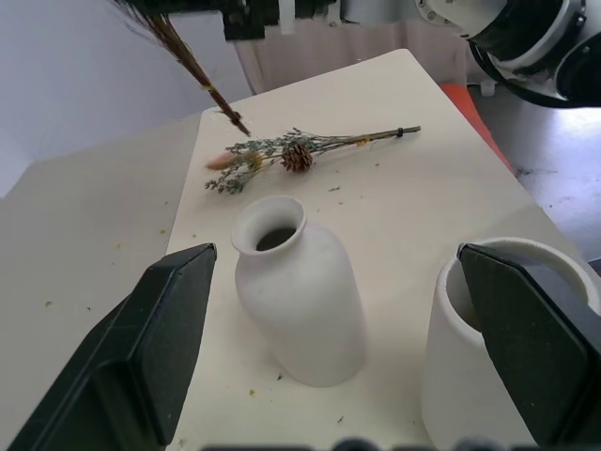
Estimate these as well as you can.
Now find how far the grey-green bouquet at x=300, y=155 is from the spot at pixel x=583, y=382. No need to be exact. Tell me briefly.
Estimated: 42 cm.
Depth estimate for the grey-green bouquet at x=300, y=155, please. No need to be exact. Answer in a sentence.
It's 47 cm away.
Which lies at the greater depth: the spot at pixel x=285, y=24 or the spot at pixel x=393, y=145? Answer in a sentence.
The spot at pixel x=393, y=145 is the farther one.
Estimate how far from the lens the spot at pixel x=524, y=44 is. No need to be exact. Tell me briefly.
Somewhere near 26 cm.
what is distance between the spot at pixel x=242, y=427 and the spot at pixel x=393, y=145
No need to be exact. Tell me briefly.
Around 34 cm, point to point.
